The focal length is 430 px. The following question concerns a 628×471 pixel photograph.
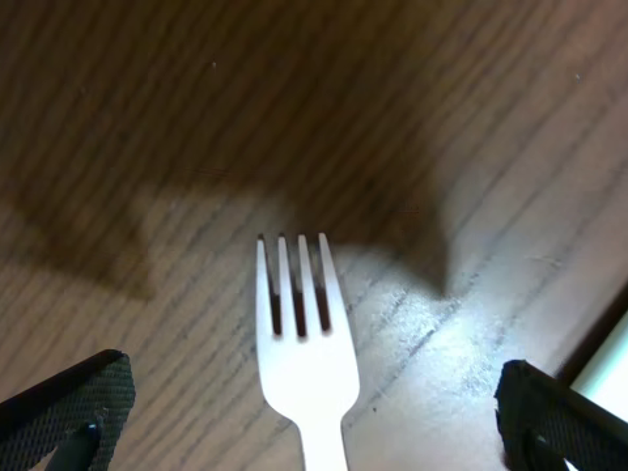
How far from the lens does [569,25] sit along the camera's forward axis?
3.58 inches

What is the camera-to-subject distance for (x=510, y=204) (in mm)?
105

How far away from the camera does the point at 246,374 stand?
12.2 centimetres

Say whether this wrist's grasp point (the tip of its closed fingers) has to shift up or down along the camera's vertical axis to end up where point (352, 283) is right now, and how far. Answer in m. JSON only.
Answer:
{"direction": "up", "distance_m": 0.022}

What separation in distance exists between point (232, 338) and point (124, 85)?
6.9cm

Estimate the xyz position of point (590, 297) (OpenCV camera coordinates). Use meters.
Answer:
(0.075, 0.017, 0.115)

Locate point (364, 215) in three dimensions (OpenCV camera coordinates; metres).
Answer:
(0.012, -0.005, 0.105)

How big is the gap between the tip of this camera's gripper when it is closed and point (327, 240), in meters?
0.036

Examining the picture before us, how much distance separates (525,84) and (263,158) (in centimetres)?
6.2

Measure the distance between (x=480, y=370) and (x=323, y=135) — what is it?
3.19 inches

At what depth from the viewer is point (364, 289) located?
11.3cm

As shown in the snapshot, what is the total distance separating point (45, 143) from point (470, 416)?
138 millimetres

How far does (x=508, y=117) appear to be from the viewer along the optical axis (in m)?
0.097

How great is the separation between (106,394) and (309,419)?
6.2 cm

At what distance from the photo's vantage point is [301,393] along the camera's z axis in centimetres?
12.3

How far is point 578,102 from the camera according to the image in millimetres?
97

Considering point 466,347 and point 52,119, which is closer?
point 52,119

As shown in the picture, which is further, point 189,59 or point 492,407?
point 492,407

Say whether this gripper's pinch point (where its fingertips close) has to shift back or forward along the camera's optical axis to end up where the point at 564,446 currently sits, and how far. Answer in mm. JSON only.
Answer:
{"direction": "back", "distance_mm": 22}

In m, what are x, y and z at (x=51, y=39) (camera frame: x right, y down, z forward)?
(-0.057, -0.042, 0.090)

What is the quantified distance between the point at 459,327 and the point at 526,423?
1.38 inches

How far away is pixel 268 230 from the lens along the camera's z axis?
107mm

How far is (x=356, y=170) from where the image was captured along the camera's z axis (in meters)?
0.101

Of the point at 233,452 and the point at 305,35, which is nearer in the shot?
the point at 305,35

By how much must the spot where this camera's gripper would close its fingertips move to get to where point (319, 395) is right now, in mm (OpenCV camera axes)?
(2, 12, 28)
